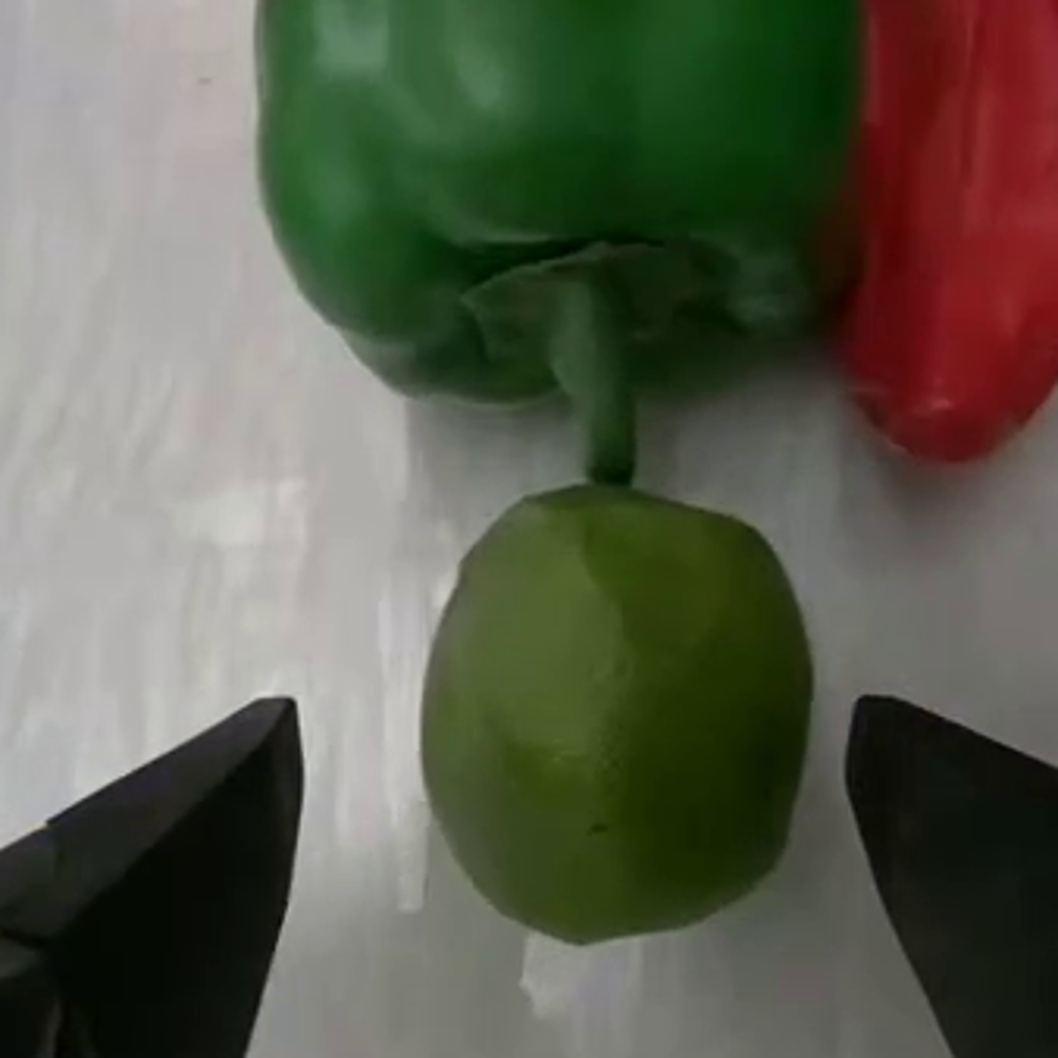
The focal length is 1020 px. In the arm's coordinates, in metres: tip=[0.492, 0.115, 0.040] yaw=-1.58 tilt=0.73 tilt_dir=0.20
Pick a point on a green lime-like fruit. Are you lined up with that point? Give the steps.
Green lime-like fruit: at (621, 668)
Going straight down, the gripper lands at: (576, 750)
Gap right in the picture ≈ 0.006 m
Gap up in the picture ≈ 0.006 m
Picture right, in the arm's axes = (cos(yaw), sin(yaw)) = (cos(-1.58), sin(-1.58)) = (-0.009, -1.000)
Picture up, in the arm's axes = (-sin(yaw), cos(yaw)) = (1.000, -0.009)
Move = gap right × picture right + gap up × picture up = 0.006 × (-0.009, -1.000) + 0.006 × (1.000, -0.009) = (0.006, -0.006) m
New position = tip + move = (0.492, 0.115) + (0.006, -0.006) = (0.498, 0.109) m
Length of the move = √(0.006² + (-0.006)²) = 0.008 m
Lined up (within 0.02 m)? 0.008 < 0.02, so yes
